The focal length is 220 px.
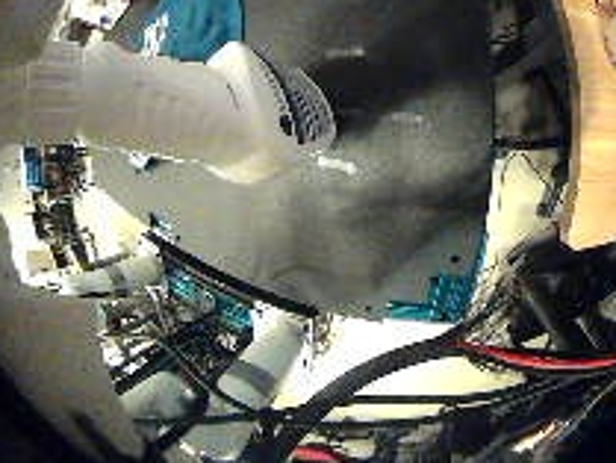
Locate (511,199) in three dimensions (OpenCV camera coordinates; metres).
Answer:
(0.933, -0.043, 0.800)

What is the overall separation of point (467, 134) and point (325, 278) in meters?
0.252

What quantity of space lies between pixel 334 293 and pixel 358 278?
4.4 centimetres

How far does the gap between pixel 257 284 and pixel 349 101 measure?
0.311 m

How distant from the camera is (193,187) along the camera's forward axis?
0.369 m

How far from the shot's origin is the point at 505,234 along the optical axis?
2.861 feet

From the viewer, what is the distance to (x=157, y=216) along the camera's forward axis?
0.452 m

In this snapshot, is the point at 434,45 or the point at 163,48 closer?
the point at 434,45

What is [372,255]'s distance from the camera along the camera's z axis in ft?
0.915

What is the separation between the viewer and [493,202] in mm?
836

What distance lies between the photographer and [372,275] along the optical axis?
0.952 ft

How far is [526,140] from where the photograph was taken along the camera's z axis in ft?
2.145

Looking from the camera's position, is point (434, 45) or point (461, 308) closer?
point (434, 45)

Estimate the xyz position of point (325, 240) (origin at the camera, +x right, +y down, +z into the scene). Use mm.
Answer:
(22, 12, 296)

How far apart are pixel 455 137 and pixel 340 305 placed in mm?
263

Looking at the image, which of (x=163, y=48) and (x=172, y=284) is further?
(x=172, y=284)

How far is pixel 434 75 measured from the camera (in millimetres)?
168
